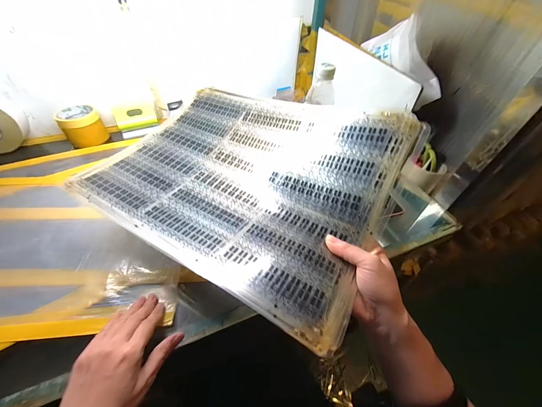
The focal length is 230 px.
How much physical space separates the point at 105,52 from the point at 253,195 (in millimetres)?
663

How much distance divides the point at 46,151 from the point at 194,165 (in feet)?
1.889

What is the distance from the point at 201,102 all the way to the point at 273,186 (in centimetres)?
26.0

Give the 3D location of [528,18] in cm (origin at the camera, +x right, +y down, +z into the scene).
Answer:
(42.7, -30.5, 38.2)

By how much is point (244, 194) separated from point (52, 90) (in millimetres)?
656

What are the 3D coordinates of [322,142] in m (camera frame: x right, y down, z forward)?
(0.076, -0.092, 0.345)

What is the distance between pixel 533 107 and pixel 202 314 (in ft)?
1.858

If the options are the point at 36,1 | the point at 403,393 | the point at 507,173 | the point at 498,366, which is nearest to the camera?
the point at 403,393

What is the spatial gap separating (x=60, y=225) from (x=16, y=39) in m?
0.488

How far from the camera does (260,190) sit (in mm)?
353

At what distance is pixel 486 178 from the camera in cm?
44.5

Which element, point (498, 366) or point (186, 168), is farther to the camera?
point (498, 366)

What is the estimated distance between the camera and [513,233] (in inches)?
33.75

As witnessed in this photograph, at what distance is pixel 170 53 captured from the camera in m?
0.723

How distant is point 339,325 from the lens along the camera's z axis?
0.710 feet

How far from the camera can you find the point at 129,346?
0.259 metres

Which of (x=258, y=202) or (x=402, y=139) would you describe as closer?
(x=402, y=139)

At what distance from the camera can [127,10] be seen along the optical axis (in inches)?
24.53

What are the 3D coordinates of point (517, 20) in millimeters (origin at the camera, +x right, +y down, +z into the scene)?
(422, -313, 395)

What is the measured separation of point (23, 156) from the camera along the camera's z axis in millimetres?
625

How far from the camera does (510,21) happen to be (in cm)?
40.4

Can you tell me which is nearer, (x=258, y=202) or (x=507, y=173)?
(x=258, y=202)

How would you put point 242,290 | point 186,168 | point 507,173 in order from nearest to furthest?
point 242,290, point 186,168, point 507,173
